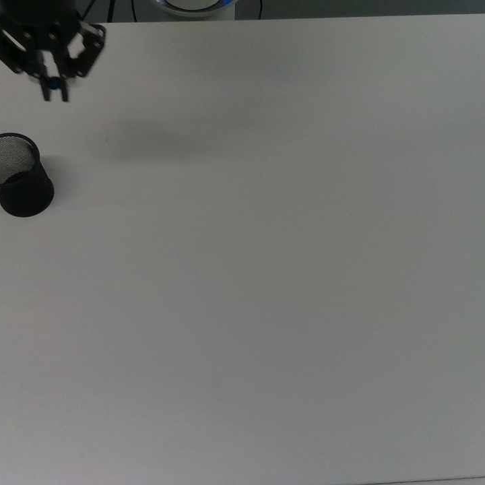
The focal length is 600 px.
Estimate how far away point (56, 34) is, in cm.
62.8
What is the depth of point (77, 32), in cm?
63.6
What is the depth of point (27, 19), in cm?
58.9
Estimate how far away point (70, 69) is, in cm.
68.2
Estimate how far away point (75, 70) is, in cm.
67.6
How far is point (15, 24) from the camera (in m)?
0.624
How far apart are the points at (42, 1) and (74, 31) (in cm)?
6.0
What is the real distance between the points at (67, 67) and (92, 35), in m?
0.051
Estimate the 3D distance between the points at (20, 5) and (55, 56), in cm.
8.0
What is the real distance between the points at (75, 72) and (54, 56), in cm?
3.2
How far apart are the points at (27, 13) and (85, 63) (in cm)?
9.5
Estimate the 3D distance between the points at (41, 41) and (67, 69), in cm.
4.3
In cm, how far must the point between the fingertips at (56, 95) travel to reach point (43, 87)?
2.6
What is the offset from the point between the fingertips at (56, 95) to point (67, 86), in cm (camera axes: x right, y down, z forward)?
1.9, -0.5, -2.0
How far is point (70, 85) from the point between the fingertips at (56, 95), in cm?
3.2
